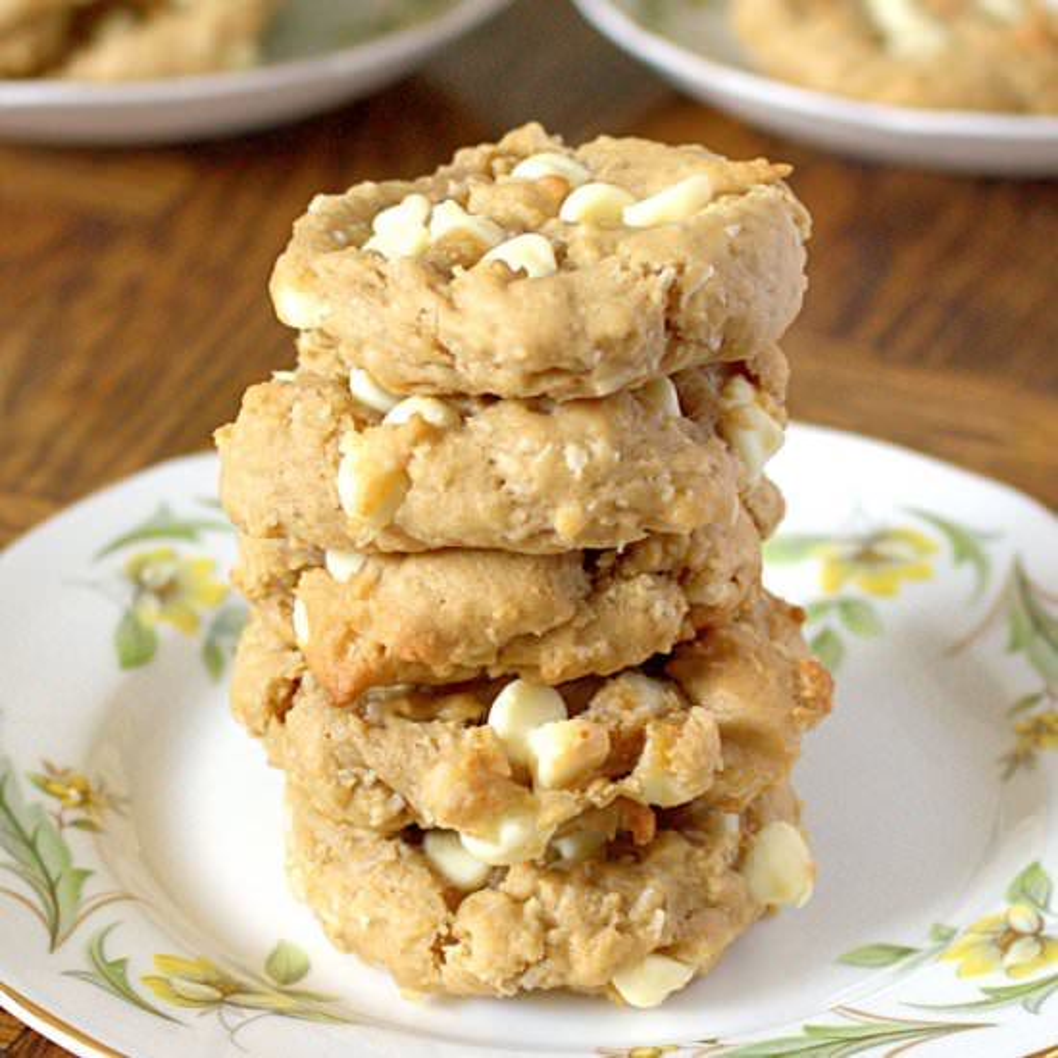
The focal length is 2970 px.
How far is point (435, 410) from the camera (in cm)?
33.1
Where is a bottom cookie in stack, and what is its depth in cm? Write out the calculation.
Position in the image: (551, 808)
Edge pixels: (291, 831), (793, 797)
Size in the image = sqrt((793 - 291)^2 + (831 - 797)^2) = 503 px
Physical size ≈ 5.9 cm
Distance = focal length * physical size / size in the image = 2970 * 5.9 / 503 = 34.8 cm
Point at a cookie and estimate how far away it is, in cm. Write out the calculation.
Position in the image: (562, 766)
Edge pixels: (274, 760), (828, 708)
Size in the image = sqrt((828 - 274)^2 + (760 - 708)^2) = 556 px
Physical size ≈ 6.5 cm
Distance = focal length * physical size / size in the image = 2970 * 6.5 / 556 = 34.7 cm
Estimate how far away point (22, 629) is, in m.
0.41
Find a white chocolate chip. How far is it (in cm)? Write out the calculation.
Position in the image: (749, 426)
Edge pixels: (733, 377), (758, 479)
Size in the image = sqrt((758 - 733)^2 + (479 - 377)^2) = 105 px
Physical size ≈ 1.2 cm
Distance = focal length * physical size / size in the image = 2970 * 1.2 / 105 = 33.9 cm
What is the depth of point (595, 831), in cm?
35.4
